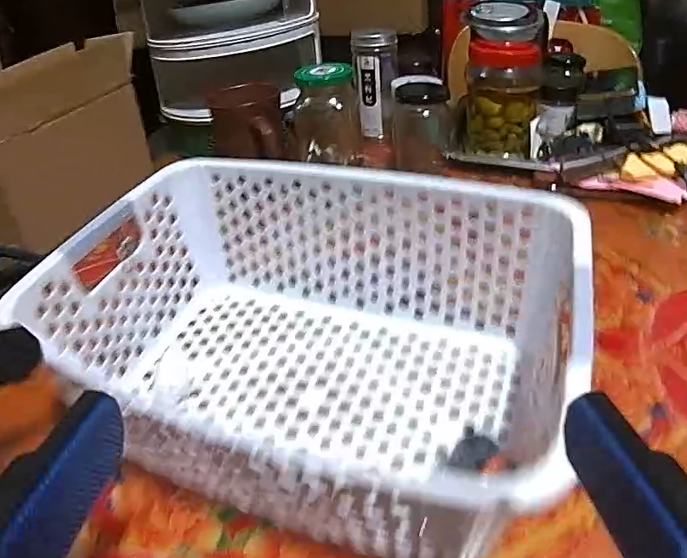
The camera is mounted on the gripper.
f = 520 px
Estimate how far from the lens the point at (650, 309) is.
389 millimetres.
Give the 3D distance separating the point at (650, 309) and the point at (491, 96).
308 millimetres.
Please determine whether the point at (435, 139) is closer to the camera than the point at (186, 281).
Nope.
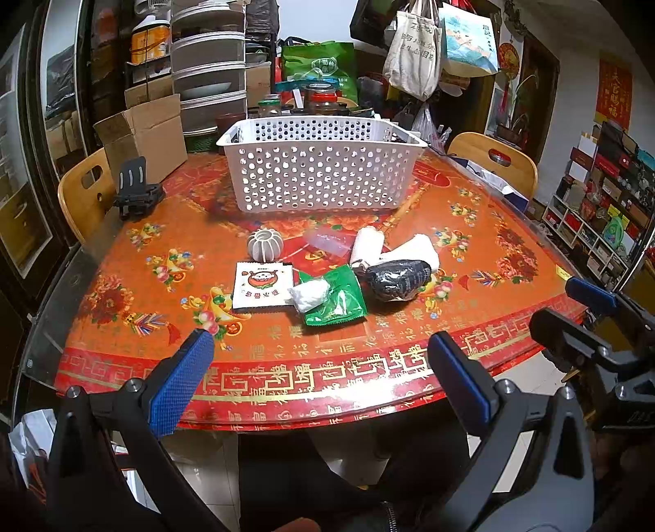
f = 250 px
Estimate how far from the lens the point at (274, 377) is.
199 millimetres.
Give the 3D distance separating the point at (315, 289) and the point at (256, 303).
63 millimetres.
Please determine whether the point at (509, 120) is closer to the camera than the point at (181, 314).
Nope.
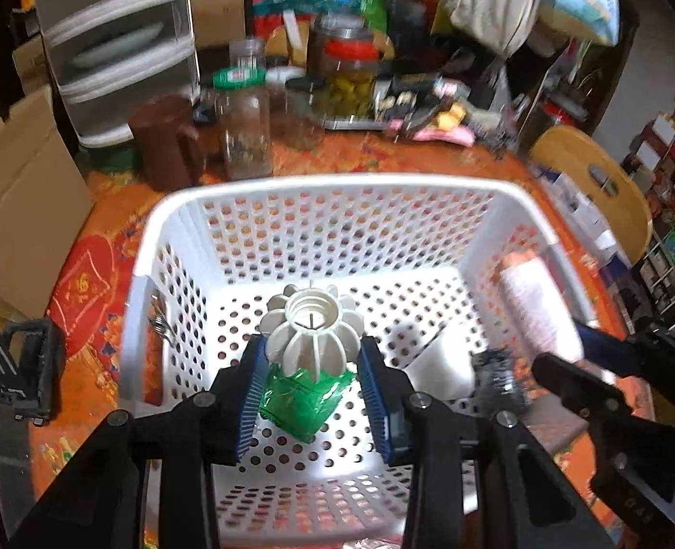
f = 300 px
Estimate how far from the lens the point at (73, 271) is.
262 millimetres.
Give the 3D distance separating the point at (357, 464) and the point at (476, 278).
219 millimetres.
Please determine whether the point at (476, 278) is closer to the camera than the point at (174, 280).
Nope.
